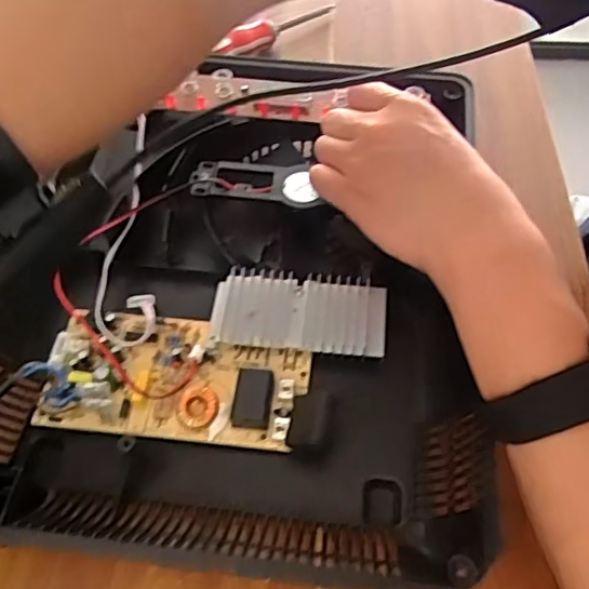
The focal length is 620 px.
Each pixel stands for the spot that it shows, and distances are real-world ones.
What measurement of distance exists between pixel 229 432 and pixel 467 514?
4.94 inches

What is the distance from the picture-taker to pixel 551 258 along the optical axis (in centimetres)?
30.2

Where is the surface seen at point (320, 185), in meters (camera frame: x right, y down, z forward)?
(0.016, -0.068, 0.374)

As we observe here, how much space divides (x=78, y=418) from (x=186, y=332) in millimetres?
74

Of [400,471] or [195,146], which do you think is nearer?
[400,471]

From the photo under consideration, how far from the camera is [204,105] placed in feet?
1.43

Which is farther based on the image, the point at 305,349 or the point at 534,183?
the point at 534,183

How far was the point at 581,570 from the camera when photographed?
0.850 feet

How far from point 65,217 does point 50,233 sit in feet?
0.03

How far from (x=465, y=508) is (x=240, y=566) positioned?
0.11 metres

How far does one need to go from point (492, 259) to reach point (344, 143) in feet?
0.37

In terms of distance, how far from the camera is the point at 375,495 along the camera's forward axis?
335 millimetres

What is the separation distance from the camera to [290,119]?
0.42 meters

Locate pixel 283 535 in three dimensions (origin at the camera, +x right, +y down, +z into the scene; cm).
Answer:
(-0.5, 11.6, 31.1)

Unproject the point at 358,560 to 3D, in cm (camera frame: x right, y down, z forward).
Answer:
(3.0, 12.2, 29.6)

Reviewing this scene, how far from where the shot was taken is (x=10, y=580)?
32.0cm

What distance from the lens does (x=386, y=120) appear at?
0.34 m

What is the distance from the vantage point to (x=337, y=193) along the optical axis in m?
0.36

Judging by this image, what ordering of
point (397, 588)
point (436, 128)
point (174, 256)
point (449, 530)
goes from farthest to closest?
point (174, 256) → point (436, 128) → point (449, 530) → point (397, 588)

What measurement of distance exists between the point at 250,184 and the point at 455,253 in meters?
0.16

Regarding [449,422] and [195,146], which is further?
[195,146]

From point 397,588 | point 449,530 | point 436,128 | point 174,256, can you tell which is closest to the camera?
point 397,588

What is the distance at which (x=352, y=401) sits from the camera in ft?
1.14
